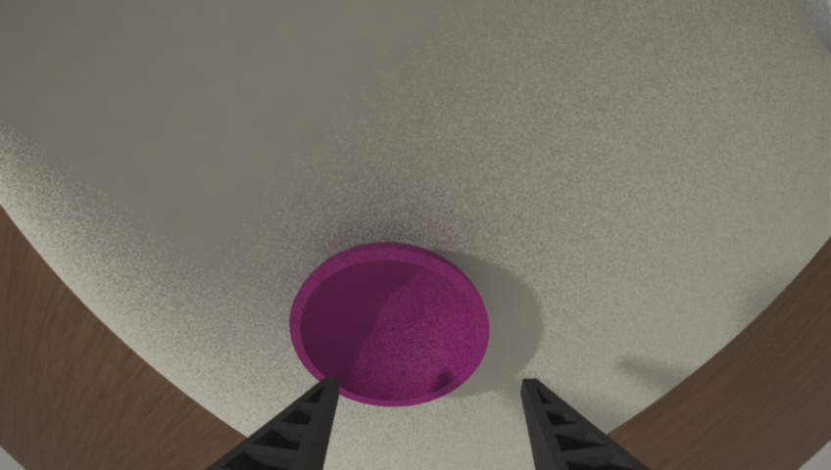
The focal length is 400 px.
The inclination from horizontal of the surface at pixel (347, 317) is 29°.
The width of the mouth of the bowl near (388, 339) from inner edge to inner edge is 7.3 centimeters.
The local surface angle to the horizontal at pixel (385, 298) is 0°.
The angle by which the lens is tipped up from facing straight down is 24°.
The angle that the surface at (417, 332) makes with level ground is 28°.
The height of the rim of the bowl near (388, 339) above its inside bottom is 2.5 centimeters.
